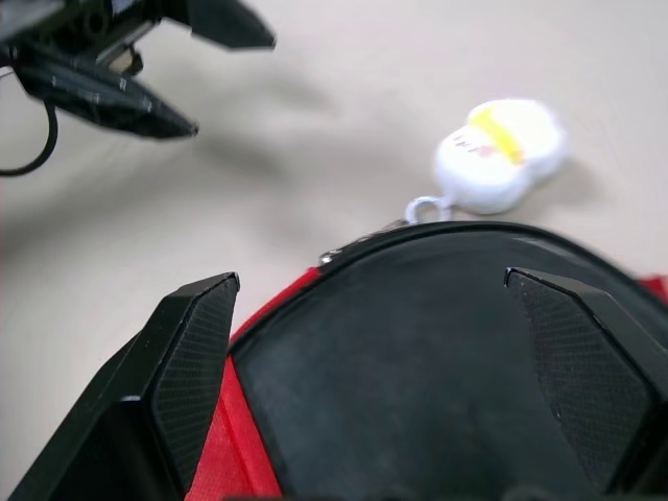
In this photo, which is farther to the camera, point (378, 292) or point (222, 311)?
point (378, 292)

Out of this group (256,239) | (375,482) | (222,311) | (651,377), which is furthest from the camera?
(256,239)

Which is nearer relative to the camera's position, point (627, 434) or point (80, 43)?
point (627, 434)

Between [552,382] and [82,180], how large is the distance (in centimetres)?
30.1

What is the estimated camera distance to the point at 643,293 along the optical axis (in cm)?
16.1

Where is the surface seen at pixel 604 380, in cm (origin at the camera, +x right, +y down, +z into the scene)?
(4.6, 2.2, 6.7)

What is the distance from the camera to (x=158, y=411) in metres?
0.061

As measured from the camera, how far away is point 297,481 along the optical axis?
0.142m

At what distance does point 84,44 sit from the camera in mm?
174

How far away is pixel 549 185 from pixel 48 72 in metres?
0.240

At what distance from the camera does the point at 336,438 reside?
0.149 m

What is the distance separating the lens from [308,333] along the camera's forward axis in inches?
6.85

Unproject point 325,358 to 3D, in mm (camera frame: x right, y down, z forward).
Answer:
(-1, 44, 167)

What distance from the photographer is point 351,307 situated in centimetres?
17.8

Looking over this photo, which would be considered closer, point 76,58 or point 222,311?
point 222,311

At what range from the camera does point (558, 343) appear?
82mm

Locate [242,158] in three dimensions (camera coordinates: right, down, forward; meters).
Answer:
(-0.057, -0.061, 0.272)

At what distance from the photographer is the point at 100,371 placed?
0.210ft

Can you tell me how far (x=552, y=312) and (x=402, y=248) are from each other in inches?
4.22

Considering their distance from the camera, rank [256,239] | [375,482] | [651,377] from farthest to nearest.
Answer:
[256,239] > [375,482] > [651,377]

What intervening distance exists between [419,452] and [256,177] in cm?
18.2

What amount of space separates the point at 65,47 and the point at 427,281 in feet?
0.594

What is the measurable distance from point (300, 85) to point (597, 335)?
28.8cm
